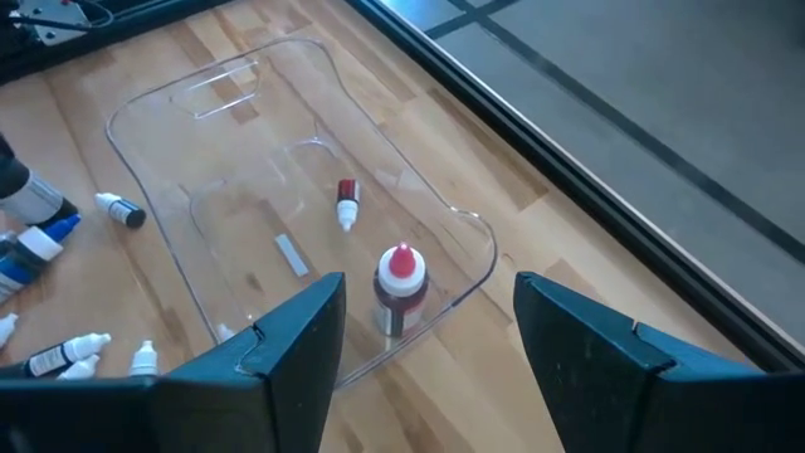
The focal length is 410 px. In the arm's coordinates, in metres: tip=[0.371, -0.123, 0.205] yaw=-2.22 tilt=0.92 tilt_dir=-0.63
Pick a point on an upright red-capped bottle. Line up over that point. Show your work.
Upright red-capped bottle: at (399, 288)
Where the gripper would land: (424, 411)
Gap right in the image ≈ -0.014 m
Gap up in the image ≈ 0.051 m
Image right, in the arm's axes = (cos(yaw), sin(yaw)) = (cos(-2.22), sin(-2.22)) = (-0.605, -0.797)
Image up, in the arm's axes = (-sin(yaw), cos(yaw)) = (0.797, -0.605)
Move = gap right × image right + gap up × image up = -0.014 × (-0.605, -0.797) + 0.051 × (0.797, -0.605) = (0.049, -0.020) m
New position = tip + move = (0.371, -0.123) + (0.049, -0.020) = (0.420, -0.143) m
Length of the move = √(0.049² + (-0.020)²) = 0.053 m
Already lined up (within 0.02 m)? 0.053 ≥ 0.02, so no
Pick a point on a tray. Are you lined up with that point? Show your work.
Tray: at (190, 151)
Where the gripper would land: (424, 411)
Gap right in the image ≈ -0.224 m
Gap up in the image ≈ 0.231 m
Image right, in the arm's axes = (cos(yaw), sin(yaw)) = (cos(-2.22), sin(-2.22)) = (-0.605, -0.797)
Image up, in the arm's axes = (-sin(yaw), cos(yaw)) = (0.797, -0.605)
Move = gap right × image right + gap up × image up = -0.224 × (-0.605, -0.797) + 0.231 × (0.797, -0.605) = (0.320, 0.039) m
New position = tip + move = (0.371, -0.123) + (0.320, 0.039) = (0.691, -0.084) m
Length of the move = √(0.320² + 0.039²) = 0.322 m
Lined up (within 0.02 m)? 0.322 ≥ 0.02, so no
